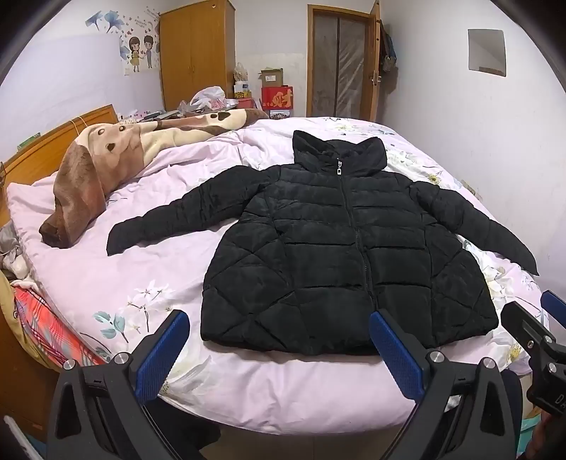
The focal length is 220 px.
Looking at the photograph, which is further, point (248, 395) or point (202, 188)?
point (202, 188)

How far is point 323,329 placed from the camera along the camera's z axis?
25.7 cm

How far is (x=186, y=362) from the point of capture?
238mm

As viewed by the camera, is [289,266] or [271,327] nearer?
[271,327]

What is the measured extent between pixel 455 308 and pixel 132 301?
523 mm

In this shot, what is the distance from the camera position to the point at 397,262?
330 mm

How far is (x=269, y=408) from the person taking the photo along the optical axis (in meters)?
0.209

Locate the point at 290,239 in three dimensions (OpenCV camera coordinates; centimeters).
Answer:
(1.7, -1.4, 37.9)

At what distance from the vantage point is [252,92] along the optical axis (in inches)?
91.39

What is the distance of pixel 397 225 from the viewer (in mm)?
406

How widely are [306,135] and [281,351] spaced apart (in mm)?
665

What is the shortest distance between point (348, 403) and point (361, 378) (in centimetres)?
3.7

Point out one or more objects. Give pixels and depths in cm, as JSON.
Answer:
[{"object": "brown dog-print blanket", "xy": [105, 166], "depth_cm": 56.1}, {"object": "black quilted jacket", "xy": [336, 243], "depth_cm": 36.8}, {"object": "pink floral bed cover", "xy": [105, 283], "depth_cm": 33.4}]

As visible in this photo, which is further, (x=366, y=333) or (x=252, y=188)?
(x=252, y=188)

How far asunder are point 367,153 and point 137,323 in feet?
2.355

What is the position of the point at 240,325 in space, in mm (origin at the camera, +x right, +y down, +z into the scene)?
(-50, 97, 255)

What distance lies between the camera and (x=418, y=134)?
1.595m

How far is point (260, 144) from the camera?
818 millimetres
